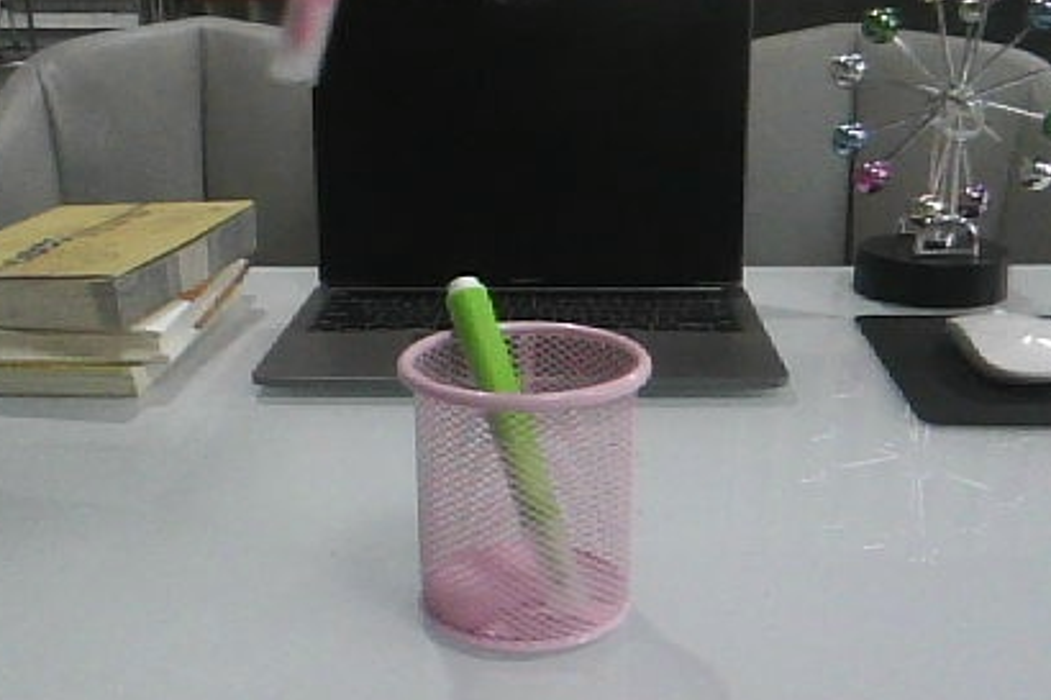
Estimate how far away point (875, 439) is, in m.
0.65
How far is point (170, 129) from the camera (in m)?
1.25
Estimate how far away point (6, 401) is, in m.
0.71
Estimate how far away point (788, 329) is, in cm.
83.3
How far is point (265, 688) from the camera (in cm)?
43.9
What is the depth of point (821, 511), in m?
0.57
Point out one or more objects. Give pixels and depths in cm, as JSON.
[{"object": "green highlighter pen", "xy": [485, 337], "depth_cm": 46.8}, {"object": "ferris wheel desk toy", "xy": [916, 155], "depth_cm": 112.0}, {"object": "grey open laptop", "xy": [572, 150], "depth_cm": 87.2}, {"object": "black mouse pad", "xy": [942, 370], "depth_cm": 73.8}, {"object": "white computer mouse", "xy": [1013, 347], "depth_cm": 70.6}, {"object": "top yellow book", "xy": [55, 275], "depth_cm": 70.5}]
